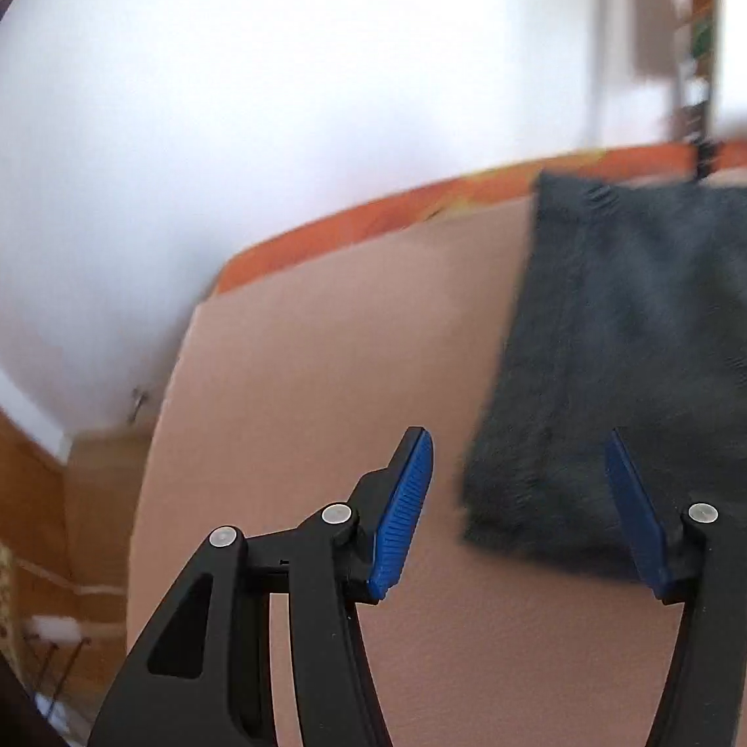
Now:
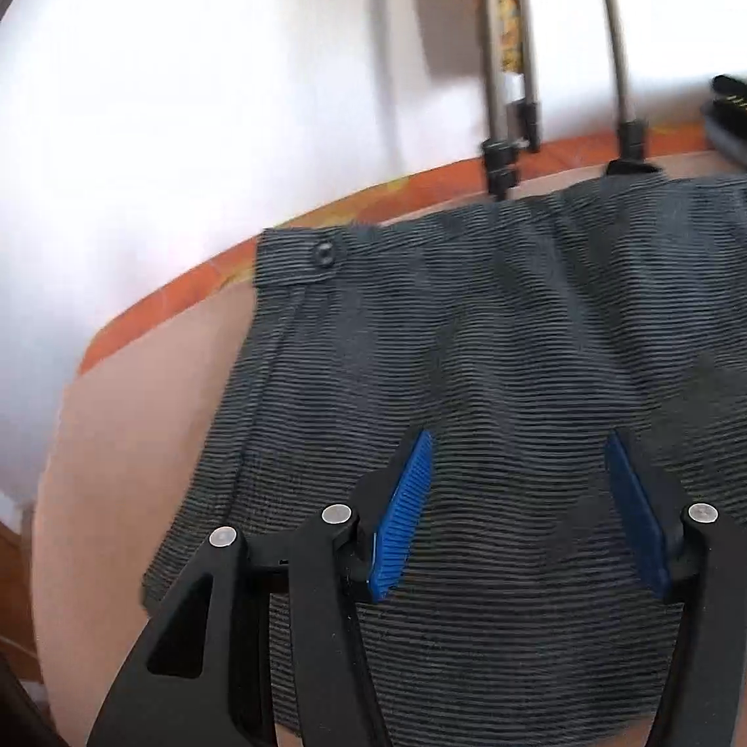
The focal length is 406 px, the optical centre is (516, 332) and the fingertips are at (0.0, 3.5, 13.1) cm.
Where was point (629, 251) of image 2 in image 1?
out of view
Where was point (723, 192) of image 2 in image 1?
out of view
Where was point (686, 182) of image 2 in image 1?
out of view
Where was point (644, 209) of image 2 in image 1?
out of view
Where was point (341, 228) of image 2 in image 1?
[600, 181]
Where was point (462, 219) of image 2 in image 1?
[694, 194]
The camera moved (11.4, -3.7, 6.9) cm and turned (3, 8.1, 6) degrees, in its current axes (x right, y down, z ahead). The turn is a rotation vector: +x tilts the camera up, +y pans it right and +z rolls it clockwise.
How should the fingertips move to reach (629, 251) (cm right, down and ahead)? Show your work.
Match in image 1: out of view, so can't triangulate
Depth by eye: about 19.6 cm
Right of the camera: about 5.7 cm
Down from the camera: about -4.1 cm
Offset = (right, down, depth) - fingertips = (5.7, -4.1, 19.6) - (0.0, 3.5, 13.1) = (5.7, -7.6, 6.5) cm
Would the fingertips close on that exact spot? no
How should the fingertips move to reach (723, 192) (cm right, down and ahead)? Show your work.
Match in image 1: out of view, so can't triangulate
Depth by eye: about 21.0 cm
Right of the camera: about 12.4 cm
Down from the camera: about -8.4 cm
Offset = (right, down, depth) - fingertips = (12.4, -8.4, 21.0) - (0.0, 3.5, 13.1) = (12.4, -11.9, 7.9) cm
Would the fingertips close on that exact spot? no
